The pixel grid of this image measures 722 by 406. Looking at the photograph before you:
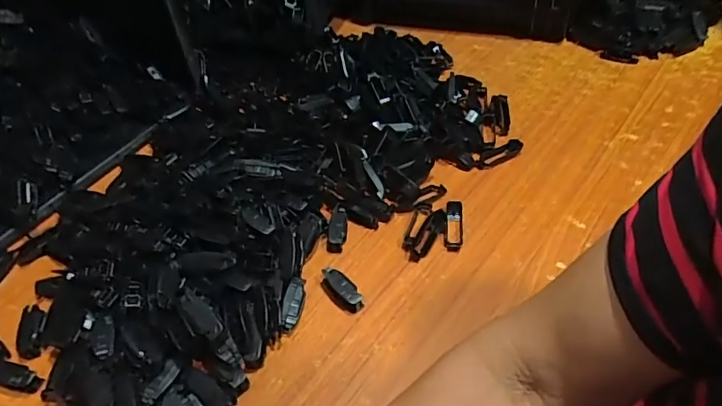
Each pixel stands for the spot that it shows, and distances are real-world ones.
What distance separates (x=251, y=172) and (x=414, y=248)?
0.181m

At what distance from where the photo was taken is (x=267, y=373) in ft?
1.339

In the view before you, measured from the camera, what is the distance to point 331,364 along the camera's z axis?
409 millimetres

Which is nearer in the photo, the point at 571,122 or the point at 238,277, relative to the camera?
the point at 238,277

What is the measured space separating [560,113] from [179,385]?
507 millimetres

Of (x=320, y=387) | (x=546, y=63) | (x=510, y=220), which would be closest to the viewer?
(x=320, y=387)

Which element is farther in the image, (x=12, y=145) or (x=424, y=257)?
(x=12, y=145)

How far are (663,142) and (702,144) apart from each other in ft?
1.241

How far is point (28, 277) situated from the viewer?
502 mm

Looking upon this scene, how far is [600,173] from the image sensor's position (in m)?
0.530

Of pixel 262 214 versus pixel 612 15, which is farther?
pixel 612 15

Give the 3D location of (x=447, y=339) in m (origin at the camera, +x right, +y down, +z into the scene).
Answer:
(0.072, 0.114, 0.415)

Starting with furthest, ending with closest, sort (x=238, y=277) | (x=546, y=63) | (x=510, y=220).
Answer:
(x=546, y=63) > (x=510, y=220) > (x=238, y=277)

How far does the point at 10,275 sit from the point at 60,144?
168 mm

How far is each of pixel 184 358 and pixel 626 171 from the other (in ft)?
1.536

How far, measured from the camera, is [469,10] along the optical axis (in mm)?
726

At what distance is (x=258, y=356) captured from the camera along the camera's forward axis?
0.410m

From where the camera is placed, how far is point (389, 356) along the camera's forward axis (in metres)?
0.411

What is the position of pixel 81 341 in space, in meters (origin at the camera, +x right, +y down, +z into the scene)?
(-0.228, 0.113, 0.406)

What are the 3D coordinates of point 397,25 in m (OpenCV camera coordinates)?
(0.056, -0.273, 0.764)

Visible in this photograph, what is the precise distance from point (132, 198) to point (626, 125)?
549 mm

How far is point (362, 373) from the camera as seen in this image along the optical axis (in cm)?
40.2

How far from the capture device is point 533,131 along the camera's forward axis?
58.4cm
